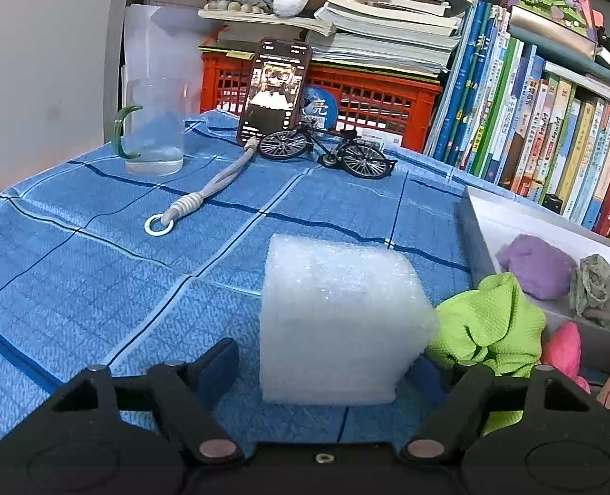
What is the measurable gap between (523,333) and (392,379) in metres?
0.07

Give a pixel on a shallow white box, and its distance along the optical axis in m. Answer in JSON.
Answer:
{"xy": [479, 227], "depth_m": 0.260}

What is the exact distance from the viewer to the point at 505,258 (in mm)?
272

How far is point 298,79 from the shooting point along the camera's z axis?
1.474 ft

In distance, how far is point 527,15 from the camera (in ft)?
1.27

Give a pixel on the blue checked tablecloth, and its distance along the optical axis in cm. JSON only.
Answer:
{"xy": [89, 265], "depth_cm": 20.1}

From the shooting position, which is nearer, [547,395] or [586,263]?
[547,395]

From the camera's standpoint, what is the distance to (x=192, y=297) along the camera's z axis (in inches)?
7.62

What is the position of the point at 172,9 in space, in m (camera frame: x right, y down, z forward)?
(-0.202, -0.357, 0.419)

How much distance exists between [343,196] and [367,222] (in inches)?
2.06

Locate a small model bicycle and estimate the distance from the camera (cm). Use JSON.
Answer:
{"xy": [326, 148], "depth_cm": 47.3}

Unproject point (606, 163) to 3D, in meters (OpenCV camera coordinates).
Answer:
(0.502, -0.149, 0.425)

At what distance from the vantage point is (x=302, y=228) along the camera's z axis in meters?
0.28

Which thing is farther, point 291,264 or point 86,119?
point 86,119

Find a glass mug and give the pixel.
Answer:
[155,127]

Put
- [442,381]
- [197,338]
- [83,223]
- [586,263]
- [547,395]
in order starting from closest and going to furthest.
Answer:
[547,395], [442,381], [197,338], [586,263], [83,223]

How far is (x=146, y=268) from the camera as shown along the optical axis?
0.21m

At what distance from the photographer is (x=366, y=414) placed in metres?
0.14

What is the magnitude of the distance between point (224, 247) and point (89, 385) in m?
0.17

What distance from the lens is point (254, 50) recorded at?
491 millimetres

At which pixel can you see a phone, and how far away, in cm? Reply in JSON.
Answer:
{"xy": [276, 89], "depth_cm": 46.0}

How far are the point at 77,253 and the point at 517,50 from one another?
1.944 feet

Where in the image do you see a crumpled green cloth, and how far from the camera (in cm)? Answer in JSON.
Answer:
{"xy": [493, 327], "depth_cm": 13.8}
